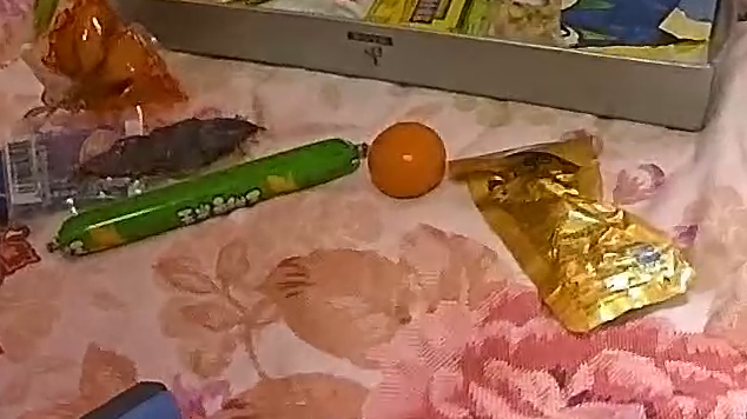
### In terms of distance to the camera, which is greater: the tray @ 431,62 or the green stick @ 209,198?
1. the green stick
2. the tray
2

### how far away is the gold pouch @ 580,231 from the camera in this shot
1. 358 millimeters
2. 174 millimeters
1

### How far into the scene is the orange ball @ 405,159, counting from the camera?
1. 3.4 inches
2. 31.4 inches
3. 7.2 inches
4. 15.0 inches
4

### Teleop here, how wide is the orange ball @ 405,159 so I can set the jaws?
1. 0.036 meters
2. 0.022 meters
1

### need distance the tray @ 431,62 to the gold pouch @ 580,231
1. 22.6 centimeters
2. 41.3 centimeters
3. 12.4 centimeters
3

